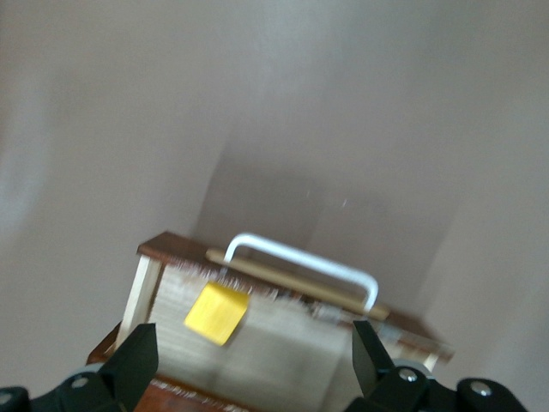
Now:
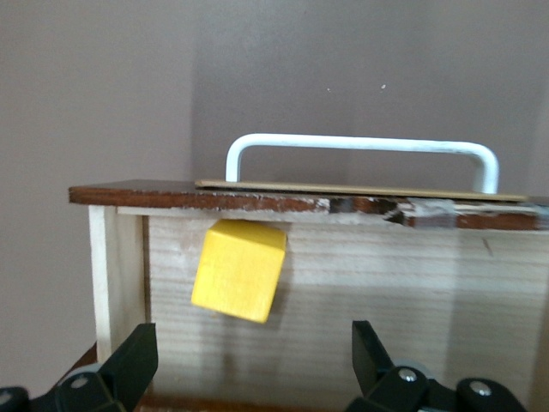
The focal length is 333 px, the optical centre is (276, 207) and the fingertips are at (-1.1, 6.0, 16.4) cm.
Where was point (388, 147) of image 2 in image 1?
[320, 268]
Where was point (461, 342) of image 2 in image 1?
[336, 387]
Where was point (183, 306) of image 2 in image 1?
[171, 318]
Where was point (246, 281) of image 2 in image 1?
[219, 320]
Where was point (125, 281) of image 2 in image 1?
[145, 295]
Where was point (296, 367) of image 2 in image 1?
[231, 375]
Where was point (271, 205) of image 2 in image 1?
[246, 284]
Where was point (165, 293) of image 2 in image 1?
[163, 307]
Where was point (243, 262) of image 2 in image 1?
[220, 309]
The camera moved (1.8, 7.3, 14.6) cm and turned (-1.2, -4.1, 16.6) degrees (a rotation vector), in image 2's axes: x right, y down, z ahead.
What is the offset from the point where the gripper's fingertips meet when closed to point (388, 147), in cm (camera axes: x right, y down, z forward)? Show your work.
Same point in image 1: (320, 268)
Lens distortion: small
Corrected for the turn = (320, 268) rotated by (1.2, 4.1, -16.6) degrees = (359, 243)
Disparity in y = 243 - 147 = 96 px
Pixels from centre = 243 - 207 = 36 px
Depth = (focal length * move down - pixels from centre * move ahead) / disparity = (333 * 7.3 - 36 * 14.6) / 96 = (2430.9 - 525.6) / 96 = 1905.3 / 96 = 19.8 cm
Right of the camera = (x - centre x) * depth / focal length = (388 - 276) * 19.8 / 333 = 6.7 cm
Down from the camera = (y - centre y) * depth / focal length = (147 - 207) * 19.8 / 333 = -3.6 cm
From the fingertips = (right, down, depth) - fingertips = (6.7, -3.6, 19.8) - (-1.1, 6.0, 16.4) = (7.8, -9.6, 3.4) cm
Between the fingers? no
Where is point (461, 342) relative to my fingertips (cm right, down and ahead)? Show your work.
Same point in image 1: (336, 387)
Lens distortion: small
Corrected for the turn = (336, 387) rotated by (1.2, 4.1, -16.6) degrees = (409, 354)
Disparity in x = 409 - 461 = -52 px
Pixels from centre = 409 - 276 = 133 px
Depth = (focal length * move right - pixels from centre * move ahead) / disparity = (333 * 1.8 - 133 * 14.6) / (-52) = (599.4 - 1941.8) / (-52) = -1342.4 / (-52) = 25.8 cm
Right of the camera: about 14.5 cm
Down from the camera: about 10.6 cm
From the fingertips = (right, down, depth) - fingertips = (14.5, 10.6, 25.8) - (-1.1, 6.0, 16.4) = (15.6, 4.6, 9.4) cm
Between the fingers? no
